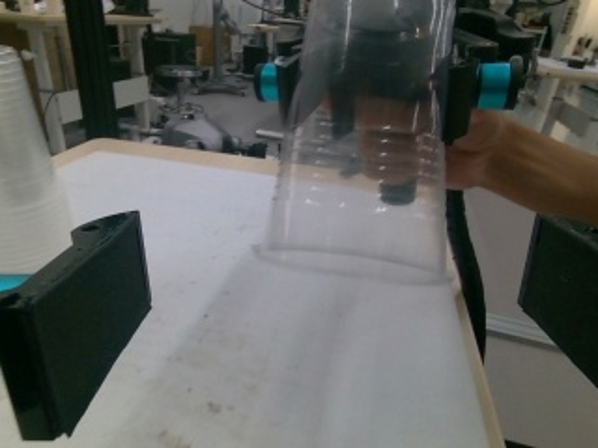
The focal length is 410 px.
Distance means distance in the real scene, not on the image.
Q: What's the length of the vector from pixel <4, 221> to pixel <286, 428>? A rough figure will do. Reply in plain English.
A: The real-world distance between pixel <4, 221> and pixel <286, 428> is approximately 0.23 meters.
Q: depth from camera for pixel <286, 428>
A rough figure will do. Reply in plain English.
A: In this image, the depth of pixel <286, 428> is roughly 0.24 meters.
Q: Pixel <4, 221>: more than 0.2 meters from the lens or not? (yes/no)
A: yes
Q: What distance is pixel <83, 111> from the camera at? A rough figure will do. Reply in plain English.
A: Pixel <83, 111> sits 1.32 meters from the camera.
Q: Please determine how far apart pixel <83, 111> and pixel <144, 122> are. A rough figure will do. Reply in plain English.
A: The distance of pixel <83, 111> from pixel <144, 122> is about 1.51 meters.
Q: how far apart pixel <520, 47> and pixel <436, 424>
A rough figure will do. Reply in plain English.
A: From pixel <520, 47> to pixel <436, 424> it is 0.22 meters.
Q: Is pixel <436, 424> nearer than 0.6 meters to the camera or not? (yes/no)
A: yes
